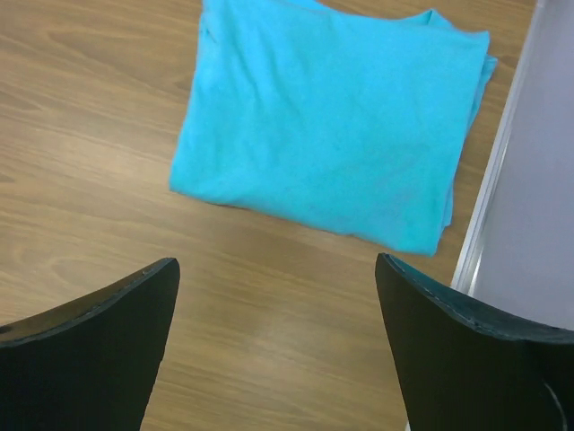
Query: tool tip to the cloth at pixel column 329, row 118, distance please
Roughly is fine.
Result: 20 centimetres
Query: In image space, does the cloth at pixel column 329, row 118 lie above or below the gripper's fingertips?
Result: above
